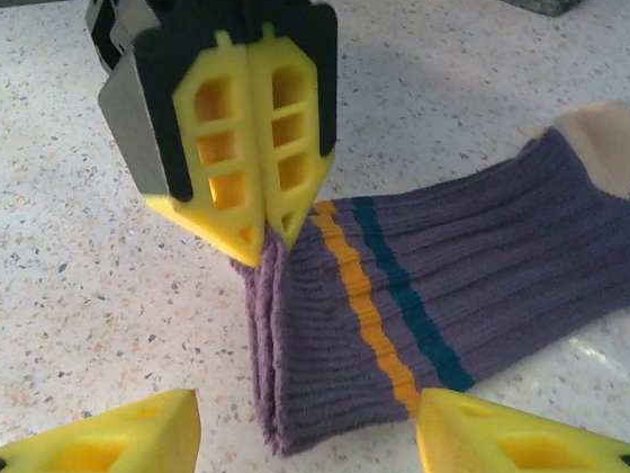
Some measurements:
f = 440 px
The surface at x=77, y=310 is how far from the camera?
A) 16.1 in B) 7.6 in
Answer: B
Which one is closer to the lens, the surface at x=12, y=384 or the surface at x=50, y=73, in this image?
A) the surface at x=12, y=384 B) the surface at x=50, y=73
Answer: A
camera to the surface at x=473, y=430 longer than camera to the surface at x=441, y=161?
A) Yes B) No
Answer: B
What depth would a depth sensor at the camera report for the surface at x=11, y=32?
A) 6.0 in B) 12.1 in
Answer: B
